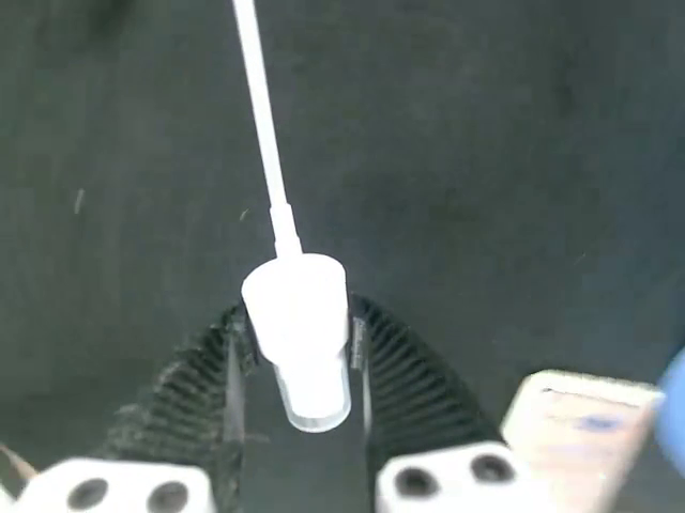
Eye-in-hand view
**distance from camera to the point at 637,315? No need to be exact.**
Approx. 23 centimetres.

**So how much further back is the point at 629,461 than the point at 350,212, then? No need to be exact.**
Approx. 8 centimetres.

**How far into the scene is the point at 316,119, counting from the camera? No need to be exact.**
Approx. 17 centimetres.

